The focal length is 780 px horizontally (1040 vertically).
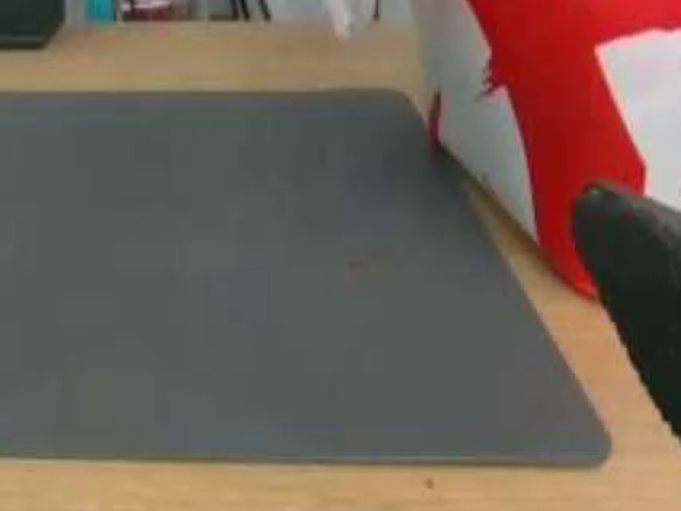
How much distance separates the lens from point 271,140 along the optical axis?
0.57 metres

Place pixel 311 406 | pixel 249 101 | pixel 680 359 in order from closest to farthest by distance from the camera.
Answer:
pixel 680 359, pixel 311 406, pixel 249 101

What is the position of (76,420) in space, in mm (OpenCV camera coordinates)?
(-104, 50, 305)

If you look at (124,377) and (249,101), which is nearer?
(124,377)

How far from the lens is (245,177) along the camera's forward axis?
51.1 cm

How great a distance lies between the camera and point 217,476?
29.0 centimetres

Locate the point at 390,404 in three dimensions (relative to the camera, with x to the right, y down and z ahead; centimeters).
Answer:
(1.8, 4.4, 33.0)

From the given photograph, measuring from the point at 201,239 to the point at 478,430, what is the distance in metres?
0.18

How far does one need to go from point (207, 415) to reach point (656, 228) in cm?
23.0

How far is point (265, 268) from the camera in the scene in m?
0.41

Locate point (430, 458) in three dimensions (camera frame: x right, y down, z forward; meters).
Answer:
(0.031, 0.055, 0.307)

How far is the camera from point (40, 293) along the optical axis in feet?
1.24

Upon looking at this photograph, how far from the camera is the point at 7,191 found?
0.47 metres

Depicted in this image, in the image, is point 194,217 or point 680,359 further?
point 194,217

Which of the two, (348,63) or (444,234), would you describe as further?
(348,63)

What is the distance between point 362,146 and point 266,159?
7.2cm

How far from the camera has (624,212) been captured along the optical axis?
0.389ft

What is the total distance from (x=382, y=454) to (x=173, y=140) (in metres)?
0.31

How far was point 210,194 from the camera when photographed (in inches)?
19.05

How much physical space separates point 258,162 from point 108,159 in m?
0.10

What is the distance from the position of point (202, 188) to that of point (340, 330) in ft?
0.52

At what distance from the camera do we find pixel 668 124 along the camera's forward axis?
358 millimetres

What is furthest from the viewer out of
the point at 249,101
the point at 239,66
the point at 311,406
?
the point at 239,66
